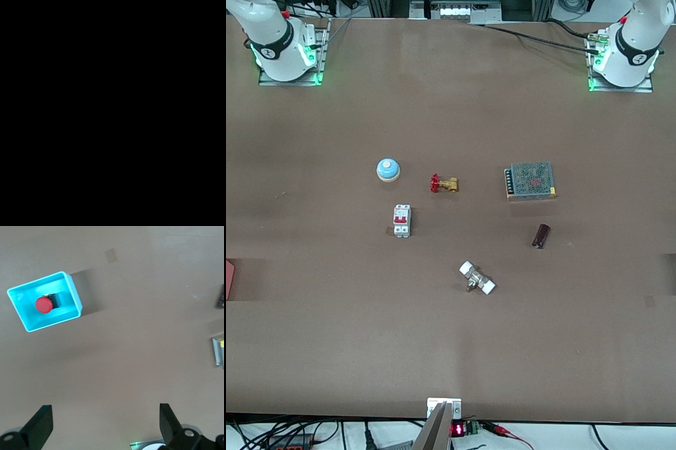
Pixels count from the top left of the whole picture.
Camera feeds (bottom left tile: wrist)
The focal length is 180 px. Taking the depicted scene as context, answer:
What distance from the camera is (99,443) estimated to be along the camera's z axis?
2.197ft

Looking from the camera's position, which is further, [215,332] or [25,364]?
[25,364]

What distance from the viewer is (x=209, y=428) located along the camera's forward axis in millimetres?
633

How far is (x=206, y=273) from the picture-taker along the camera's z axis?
455 millimetres

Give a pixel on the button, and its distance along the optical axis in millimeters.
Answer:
(44, 305), 423 millimeters

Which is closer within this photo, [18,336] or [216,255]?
[216,255]

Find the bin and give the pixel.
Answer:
[29, 317]

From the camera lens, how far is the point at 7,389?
1.952 feet

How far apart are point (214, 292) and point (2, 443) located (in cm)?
52.8

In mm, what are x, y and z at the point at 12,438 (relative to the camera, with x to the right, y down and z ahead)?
(-56, 58, 103)

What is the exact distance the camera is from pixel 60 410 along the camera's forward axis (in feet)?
2.029

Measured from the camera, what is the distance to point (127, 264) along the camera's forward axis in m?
0.454

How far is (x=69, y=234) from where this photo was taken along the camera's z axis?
43.6 centimetres

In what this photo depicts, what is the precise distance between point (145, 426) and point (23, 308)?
21.59 inches

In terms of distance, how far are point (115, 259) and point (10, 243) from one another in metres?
0.257

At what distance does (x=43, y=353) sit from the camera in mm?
547

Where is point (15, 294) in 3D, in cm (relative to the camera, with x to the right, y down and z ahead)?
(-22.9, -10.4, 43.7)

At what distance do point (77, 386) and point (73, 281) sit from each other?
12.75 inches

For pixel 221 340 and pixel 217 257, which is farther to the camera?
pixel 221 340
